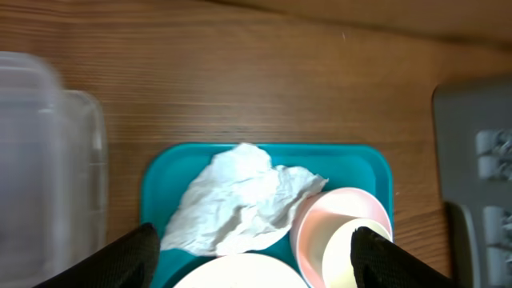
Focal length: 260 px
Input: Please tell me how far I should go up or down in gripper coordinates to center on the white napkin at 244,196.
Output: down 9.7 centimeters
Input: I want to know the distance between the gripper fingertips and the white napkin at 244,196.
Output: 18.0 centimeters
